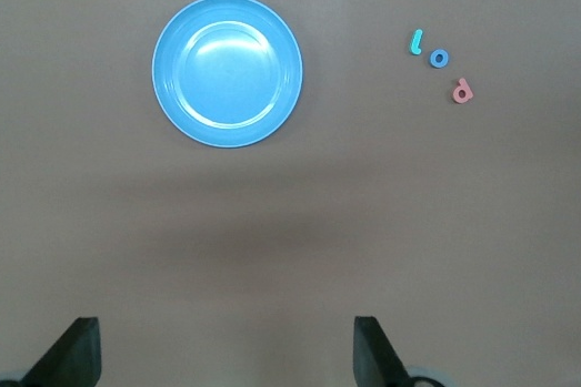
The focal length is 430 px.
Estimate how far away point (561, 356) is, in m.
0.69
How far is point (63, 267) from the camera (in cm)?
64.2
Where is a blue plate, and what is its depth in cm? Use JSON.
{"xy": [226, 55], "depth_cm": 58.1}
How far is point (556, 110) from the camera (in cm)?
61.3
